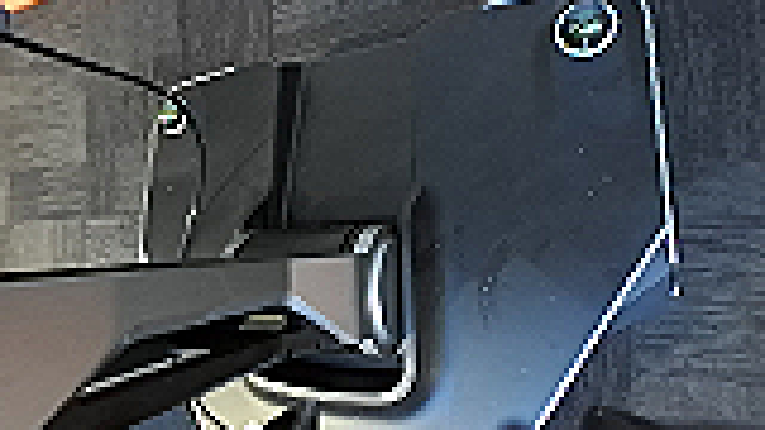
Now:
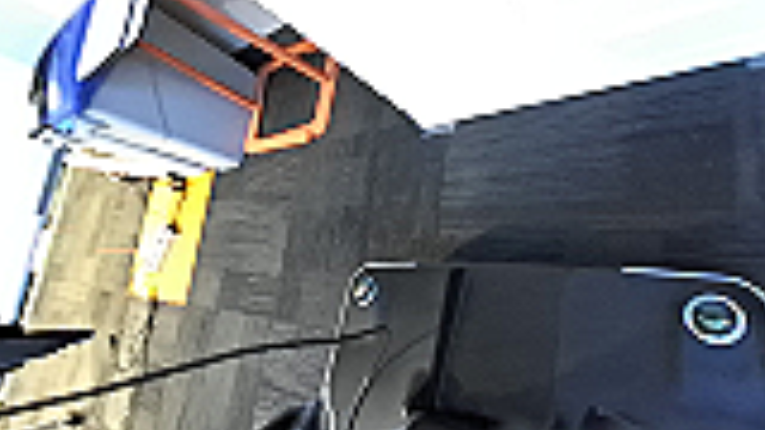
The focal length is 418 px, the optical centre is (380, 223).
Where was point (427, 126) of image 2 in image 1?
out of view
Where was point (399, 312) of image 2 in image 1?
[220, 130]
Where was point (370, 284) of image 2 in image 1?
[182, 107]
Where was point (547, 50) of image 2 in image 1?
out of view
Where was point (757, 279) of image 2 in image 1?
hidden
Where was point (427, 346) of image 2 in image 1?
[262, 158]
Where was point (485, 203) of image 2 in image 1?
[326, 19]
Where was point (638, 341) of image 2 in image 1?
[504, 79]
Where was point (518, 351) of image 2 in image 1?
[372, 140]
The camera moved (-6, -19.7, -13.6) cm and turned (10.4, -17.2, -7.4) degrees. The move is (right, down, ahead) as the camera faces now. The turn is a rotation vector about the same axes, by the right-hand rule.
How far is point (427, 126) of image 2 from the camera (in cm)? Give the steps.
Same point in image 1: out of view, so can't triangulate
Depth ≈ 118.6 cm
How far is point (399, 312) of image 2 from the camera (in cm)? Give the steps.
Same point in image 1: (220, 130)
Lens distortion: small
With the camera's turn undone = (220, 130) rotated by (-10.4, 17.2, 7.4) degrees = (362, 201)
Parallax in y = 201 - 312 = -111 px
Pixels from centre = 201 - 223 = -22 px
Depth = (focal length · move down - pixels from centre · move ahead) / parallax = (418 · (-19.7) - (-22) · (-13.6)) / (-111) = (-8234.6 - 299.2) / (-111) = -8533.8 / (-111) = 76.9 cm
